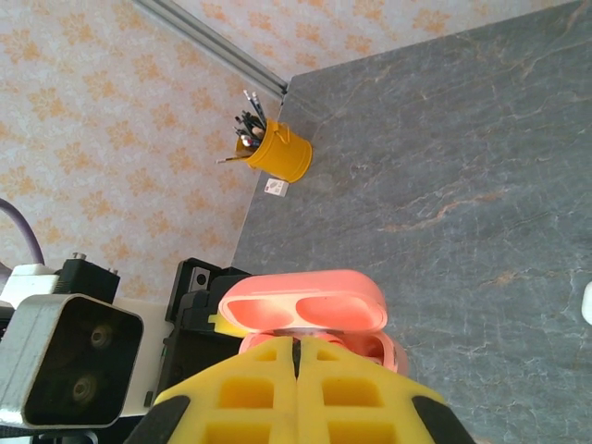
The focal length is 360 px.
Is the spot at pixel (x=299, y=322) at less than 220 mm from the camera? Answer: Yes
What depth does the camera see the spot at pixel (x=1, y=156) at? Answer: The depth of the spot at pixel (x=1, y=156) is 584 mm.
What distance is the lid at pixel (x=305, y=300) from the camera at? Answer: The camera is separated from the lid at pixel (x=305, y=300) by 118 mm.
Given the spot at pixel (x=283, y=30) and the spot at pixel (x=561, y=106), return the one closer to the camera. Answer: In the comparison between the spot at pixel (x=283, y=30) and the spot at pixel (x=561, y=106), the closer to the camera is the spot at pixel (x=561, y=106).
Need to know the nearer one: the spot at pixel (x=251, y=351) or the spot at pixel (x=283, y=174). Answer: Between the spot at pixel (x=251, y=351) and the spot at pixel (x=283, y=174), the lens is nearest to the spot at pixel (x=251, y=351).
